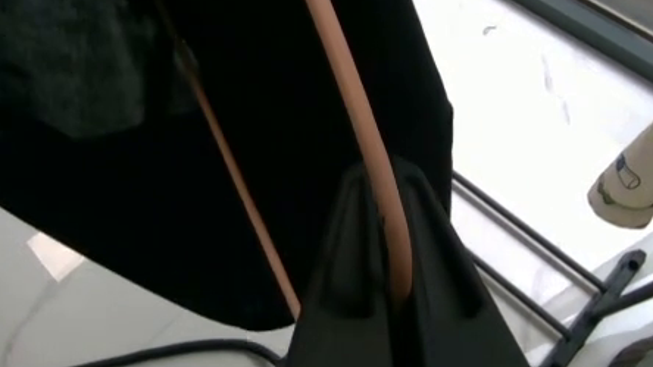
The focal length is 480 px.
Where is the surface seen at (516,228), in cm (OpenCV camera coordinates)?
(42.5, 9.9, 104.7)

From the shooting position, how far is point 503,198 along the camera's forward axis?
108.0 cm

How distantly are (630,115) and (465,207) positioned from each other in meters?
0.48

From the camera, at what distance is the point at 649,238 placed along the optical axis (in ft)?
3.30

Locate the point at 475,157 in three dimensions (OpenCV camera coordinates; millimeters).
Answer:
(360, -63, 1132)

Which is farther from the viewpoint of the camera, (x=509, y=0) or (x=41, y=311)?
(x=509, y=0)

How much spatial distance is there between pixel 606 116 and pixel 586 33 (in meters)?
0.25

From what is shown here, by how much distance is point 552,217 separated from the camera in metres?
1.05

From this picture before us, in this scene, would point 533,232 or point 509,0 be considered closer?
point 533,232

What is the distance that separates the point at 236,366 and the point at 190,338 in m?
0.11

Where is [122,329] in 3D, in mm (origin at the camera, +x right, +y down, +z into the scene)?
(-422, 304, 998)

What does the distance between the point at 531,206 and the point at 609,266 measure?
20.0 cm

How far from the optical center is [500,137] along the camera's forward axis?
114.8 centimetres

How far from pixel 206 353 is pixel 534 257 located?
0.72 metres

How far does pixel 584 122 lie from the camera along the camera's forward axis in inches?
44.97

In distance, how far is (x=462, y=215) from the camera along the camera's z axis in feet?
3.54

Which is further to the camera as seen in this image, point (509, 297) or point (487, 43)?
point (487, 43)

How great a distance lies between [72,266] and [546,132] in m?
1.14

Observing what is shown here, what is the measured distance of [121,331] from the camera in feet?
3.27

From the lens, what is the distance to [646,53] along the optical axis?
3.818ft

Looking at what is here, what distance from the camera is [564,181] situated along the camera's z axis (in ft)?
3.55
